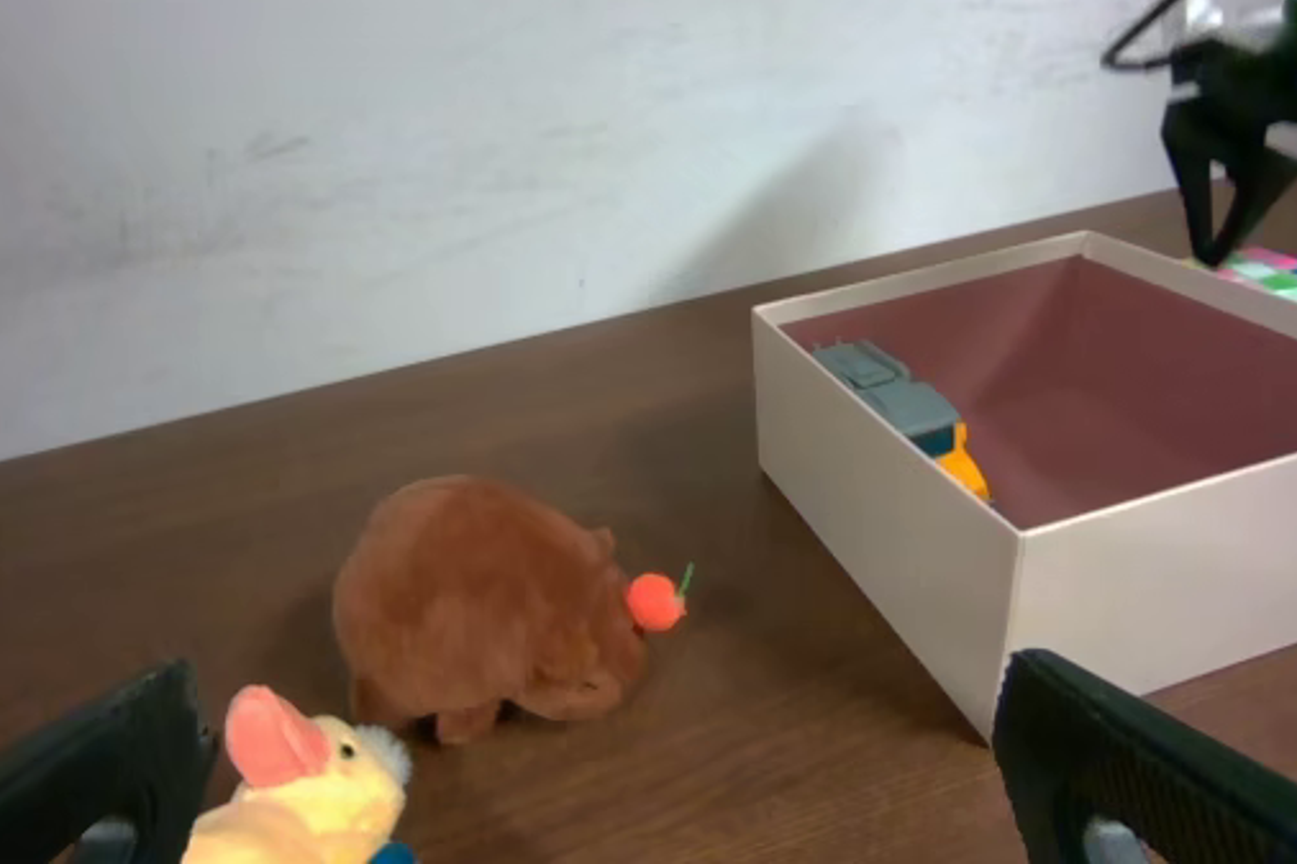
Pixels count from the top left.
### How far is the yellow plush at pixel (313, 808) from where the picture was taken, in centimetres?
about 24.1 centimetres

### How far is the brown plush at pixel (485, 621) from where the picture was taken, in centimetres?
about 28.3 centimetres

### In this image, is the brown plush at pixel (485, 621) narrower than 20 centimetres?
yep

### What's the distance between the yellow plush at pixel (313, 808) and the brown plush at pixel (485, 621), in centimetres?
about 7.5 centimetres

